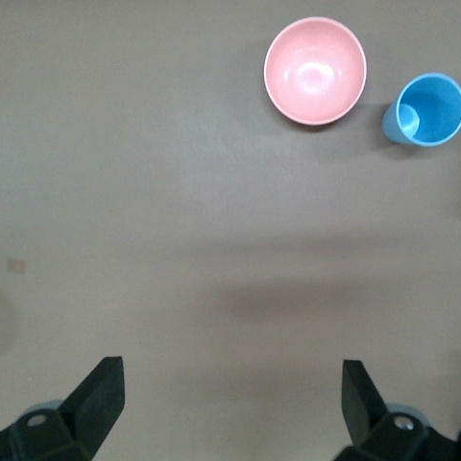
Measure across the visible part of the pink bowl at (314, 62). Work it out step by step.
Real span ≈ 13.6 cm
Opposite edges: (264, 71), (366, 71)
Span in the image = 366 - 264 = 102 px
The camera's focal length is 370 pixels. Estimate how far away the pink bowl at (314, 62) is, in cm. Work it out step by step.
Depth = focal length * real span / span in the image = 370 * 13.6 / 102 = 49.3 cm
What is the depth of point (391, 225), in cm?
56.8
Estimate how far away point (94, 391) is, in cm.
12.3
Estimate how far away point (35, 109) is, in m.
0.557
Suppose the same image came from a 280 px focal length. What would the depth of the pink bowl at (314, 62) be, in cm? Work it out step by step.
Depth = focal length * real span / span in the image = 280 * 13.6 / 102 = 37.3 cm
